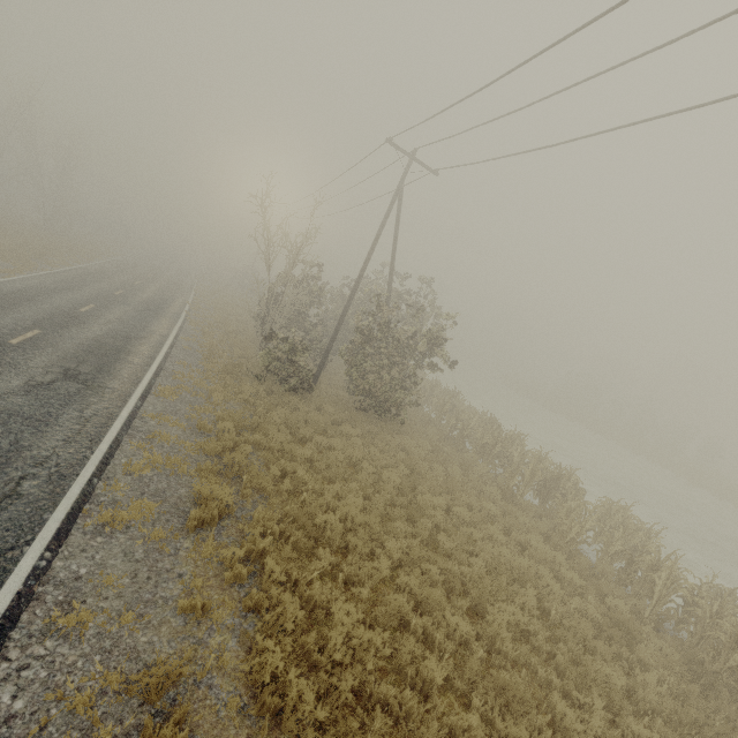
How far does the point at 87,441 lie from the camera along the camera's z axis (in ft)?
26.5

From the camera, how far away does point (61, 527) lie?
5.88m

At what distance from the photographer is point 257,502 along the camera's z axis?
8.52m

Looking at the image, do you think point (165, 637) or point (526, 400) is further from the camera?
point (526, 400)

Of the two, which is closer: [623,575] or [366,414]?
[623,575]

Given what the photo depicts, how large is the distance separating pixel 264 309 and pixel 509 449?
1402 cm

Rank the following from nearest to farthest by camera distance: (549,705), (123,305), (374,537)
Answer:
(549,705)
(374,537)
(123,305)

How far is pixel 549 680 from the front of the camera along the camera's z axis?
22.0 ft

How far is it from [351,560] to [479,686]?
294 centimetres

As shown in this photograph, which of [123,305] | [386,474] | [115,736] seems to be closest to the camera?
[115,736]

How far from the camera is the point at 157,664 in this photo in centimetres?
434

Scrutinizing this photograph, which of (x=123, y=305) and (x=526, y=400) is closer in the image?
(x=123, y=305)

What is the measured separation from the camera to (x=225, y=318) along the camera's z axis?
85.3ft

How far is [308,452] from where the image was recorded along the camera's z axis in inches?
432

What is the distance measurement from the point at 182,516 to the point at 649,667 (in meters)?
10.2

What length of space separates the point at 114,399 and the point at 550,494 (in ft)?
51.6

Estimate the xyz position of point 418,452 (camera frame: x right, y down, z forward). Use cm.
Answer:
(189, 323, 1425)

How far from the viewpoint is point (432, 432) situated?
1800cm

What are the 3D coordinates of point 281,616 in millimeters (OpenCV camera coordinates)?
(-1306, 3710, 5535)

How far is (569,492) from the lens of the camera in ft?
47.5

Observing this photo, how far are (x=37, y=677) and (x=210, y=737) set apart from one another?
2.05 meters
